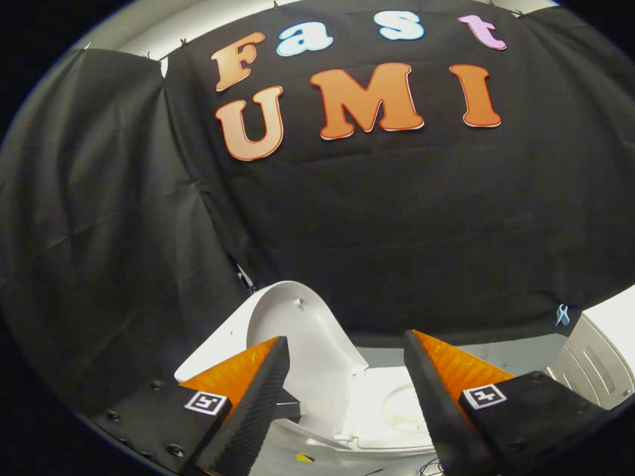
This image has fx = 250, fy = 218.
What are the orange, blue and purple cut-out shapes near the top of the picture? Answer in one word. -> Letters
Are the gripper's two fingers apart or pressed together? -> Apart, with a gap between them
The spot at pixel (216, 383) or the spot at pixel (514, 211): which one is nearer the camera? -> The spot at pixel (216, 383)
Which is more close to camera, the toilet at (384, 411) or the spot at pixel (213, 247)? -> The toilet at (384, 411)
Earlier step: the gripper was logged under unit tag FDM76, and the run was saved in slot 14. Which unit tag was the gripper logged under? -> The gripper was logged under unit tag FDM76.
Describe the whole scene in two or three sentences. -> A gripper with two black and orange fingers reaches in from the bottom of a wide-angle view. In front of it is a white fixture with a rounded, raised part, and another white object is at the right edge. Behind them hangs a black cloth with colourful letters spelling "Fast UMI".
